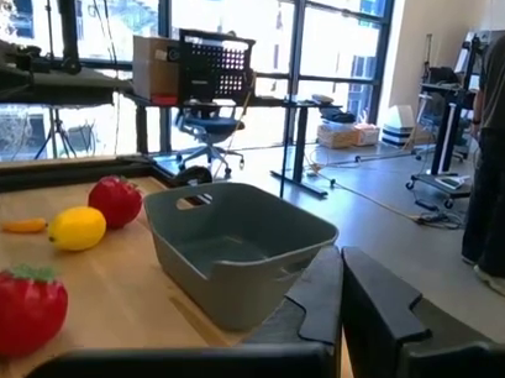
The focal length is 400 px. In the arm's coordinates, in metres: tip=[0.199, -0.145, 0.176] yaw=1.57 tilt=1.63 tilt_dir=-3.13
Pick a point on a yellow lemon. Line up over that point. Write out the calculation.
Yellow lemon: at (77, 226)
Going straight down, the gripper lands: below the picture
Offset right in the picture ≈ -0.261 m
Offset up in the picture ≈ 0.328 m
Picture right, in the arm's axes = (cos(yaw), sin(yaw)) = (cos(1.57), sin(1.57)) = (0.001, 1.000)
Picture up, in the arm's axes = (-sin(yaw), cos(yaw)) = (-1.000, 0.001)
Move = offset right × picture right + offset up × picture up = -0.261 × (0.001, 1.000) + 0.328 × (-1.000, 0.001) = (-0.328, -0.261) m
Target = tip + move = (0.199, -0.145) + (-0.328, -0.261) = (-0.129, -0.406) m
Distance to move = √((-0.328)² + (-0.261)²) = 0.419 m
Lined up to begin with (within 0.02 m)? 0.419 ≥ 0.02, so no
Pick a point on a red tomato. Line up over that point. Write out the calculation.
Red tomato: at (14, 310)
Going straight down, the gripper lands: below the picture
Offset right in the picture ≈ -0.210 m
Offset up in the picture ≈ 0.152 m
Picture right, in the arm's axes = (cos(yaw), sin(yaw)) = (cos(1.57), sin(1.57)) = (0.001, 1.000)
Picture up, in the arm's axes = (-sin(yaw), cos(yaw)) = (-1.000, 0.001)
Move = offset right × picture right + offset up × picture up = -0.210 × (0.001, 1.000) + 0.152 × (-1.000, 0.001) = (-0.152, -0.210) m
Target = tip + move = (0.199, -0.145) + (-0.152, -0.210) = (0.047, -0.355) m
Distance to move = √((-0.152)² + (-0.210)²) = 0.259 m
Lined up to begin with (within 0.02 m)? 0.259 ≥ 0.02, so no
